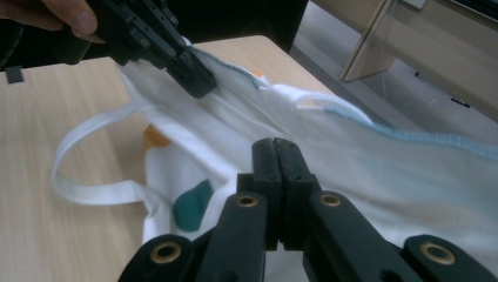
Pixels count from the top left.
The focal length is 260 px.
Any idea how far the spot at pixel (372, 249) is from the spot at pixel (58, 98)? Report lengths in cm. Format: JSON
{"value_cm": 50.3}
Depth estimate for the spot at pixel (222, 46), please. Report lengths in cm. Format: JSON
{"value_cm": 61.8}
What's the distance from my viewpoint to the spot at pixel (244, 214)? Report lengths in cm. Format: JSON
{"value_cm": 6.4}
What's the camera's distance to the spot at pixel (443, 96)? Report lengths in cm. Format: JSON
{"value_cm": 208.4}
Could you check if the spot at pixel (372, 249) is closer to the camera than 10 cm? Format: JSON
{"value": true}
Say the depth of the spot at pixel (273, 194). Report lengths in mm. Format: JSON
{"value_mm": 77}
